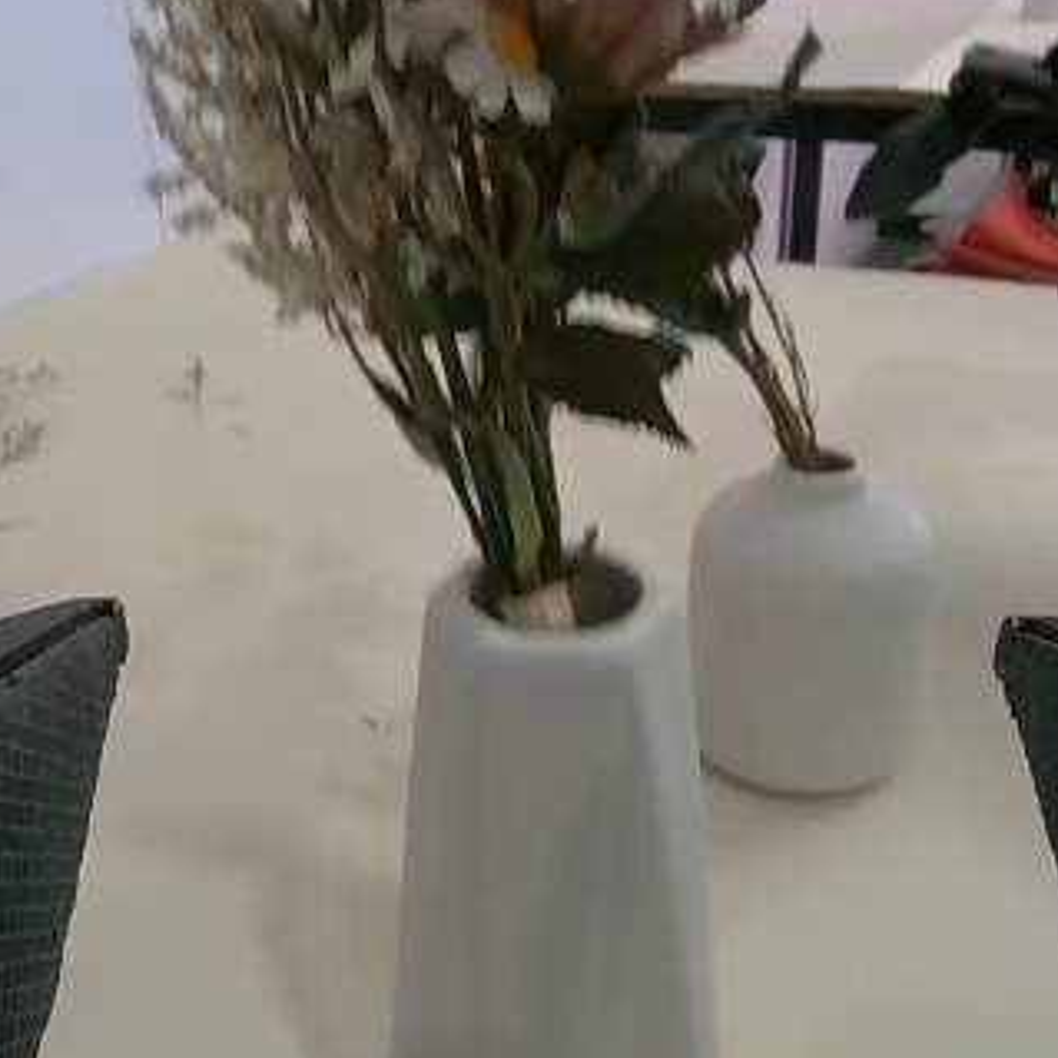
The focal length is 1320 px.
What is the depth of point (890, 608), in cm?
33.4
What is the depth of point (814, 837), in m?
0.354
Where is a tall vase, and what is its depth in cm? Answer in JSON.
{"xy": [548, 913], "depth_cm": 20.5}
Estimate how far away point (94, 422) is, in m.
0.621
